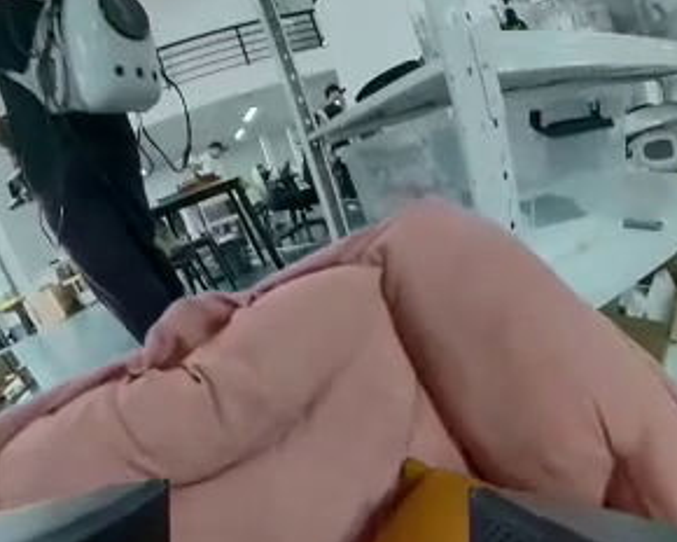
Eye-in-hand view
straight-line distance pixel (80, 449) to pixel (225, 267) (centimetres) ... 247.3
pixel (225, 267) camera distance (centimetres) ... 256.3
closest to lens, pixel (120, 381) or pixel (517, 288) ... pixel (120, 381)
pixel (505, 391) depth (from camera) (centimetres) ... 28.6
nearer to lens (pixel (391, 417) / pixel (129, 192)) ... pixel (391, 417)
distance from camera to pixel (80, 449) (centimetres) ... 18.7
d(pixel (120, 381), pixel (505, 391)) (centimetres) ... 32.0
